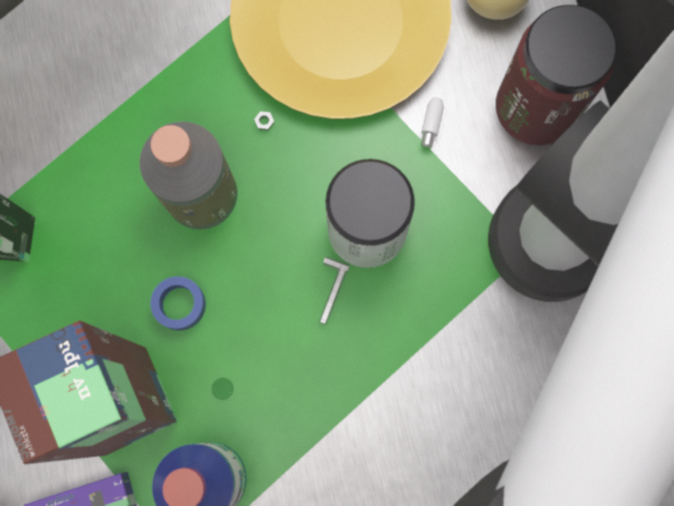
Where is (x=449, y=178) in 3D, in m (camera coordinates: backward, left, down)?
(-0.854, -0.107, -0.071)

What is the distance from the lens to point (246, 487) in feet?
2.629

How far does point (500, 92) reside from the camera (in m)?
0.836

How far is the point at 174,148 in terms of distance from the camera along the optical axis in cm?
70.3

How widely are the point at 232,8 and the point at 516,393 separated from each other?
1.479 ft

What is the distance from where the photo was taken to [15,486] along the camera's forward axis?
0.804 m

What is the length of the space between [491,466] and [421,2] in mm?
444

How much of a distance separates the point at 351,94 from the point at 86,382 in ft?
1.281

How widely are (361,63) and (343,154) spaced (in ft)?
0.304

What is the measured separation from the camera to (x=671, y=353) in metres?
0.357

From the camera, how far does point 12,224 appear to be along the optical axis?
31.29 inches

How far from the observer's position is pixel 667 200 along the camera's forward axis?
0.351 m

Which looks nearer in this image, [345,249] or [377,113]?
[345,249]

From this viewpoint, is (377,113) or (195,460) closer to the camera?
(195,460)

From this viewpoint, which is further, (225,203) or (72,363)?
(225,203)

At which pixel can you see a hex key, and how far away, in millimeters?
(334, 287), 828 millimeters

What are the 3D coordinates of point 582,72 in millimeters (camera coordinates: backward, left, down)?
(-723, -197, -145)

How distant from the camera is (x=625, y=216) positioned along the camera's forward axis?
1.226ft

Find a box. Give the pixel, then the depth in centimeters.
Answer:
(80,395), 61.0 centimeters
